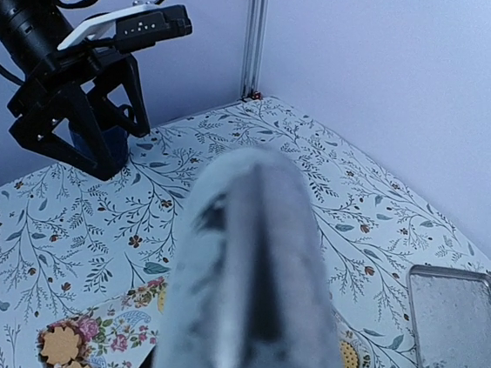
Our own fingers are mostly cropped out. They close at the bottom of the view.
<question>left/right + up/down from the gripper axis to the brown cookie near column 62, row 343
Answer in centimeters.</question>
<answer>Left: 15.3 cm, down: 14.5 cm.</answer>
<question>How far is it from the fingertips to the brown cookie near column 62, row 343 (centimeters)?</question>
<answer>23.5 cm.</answer>
